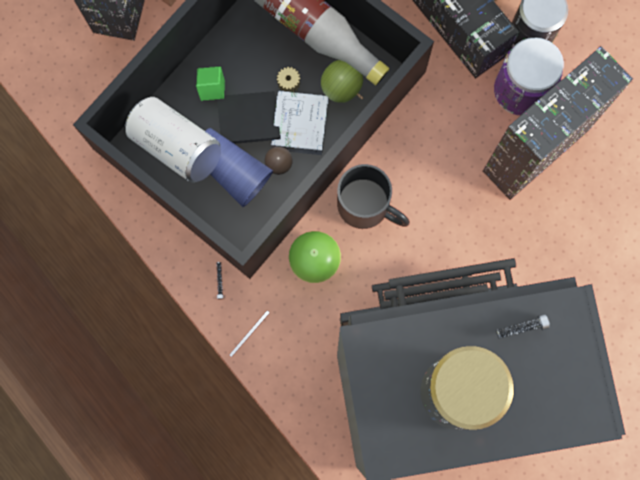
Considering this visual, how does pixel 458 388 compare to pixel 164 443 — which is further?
pixel 164 443

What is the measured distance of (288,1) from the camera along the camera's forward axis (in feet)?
4.52

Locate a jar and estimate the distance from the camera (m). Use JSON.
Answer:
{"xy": [527, 74], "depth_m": 1.363}

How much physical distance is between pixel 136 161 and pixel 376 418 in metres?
0.63

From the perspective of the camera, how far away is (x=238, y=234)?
1434 mm

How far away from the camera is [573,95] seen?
4.081 feet

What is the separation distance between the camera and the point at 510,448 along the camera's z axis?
996mm

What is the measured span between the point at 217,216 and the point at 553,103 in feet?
1.63

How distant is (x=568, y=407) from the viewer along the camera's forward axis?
1.00 m

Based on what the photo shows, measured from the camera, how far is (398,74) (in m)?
1.35

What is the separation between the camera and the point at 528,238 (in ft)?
4.70

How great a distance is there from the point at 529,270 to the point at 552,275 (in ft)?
0.11

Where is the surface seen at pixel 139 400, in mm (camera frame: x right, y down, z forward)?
(-369, 328, 2056)

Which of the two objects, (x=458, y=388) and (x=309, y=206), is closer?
(x=458, y=388)

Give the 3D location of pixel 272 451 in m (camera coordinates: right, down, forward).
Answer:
(-0.098, 0.438, 2.082)

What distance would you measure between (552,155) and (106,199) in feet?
2.06

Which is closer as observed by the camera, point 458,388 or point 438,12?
point 458,388

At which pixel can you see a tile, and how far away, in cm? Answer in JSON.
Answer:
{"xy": [248, 117], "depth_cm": 144.1}

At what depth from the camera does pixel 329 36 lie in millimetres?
1376
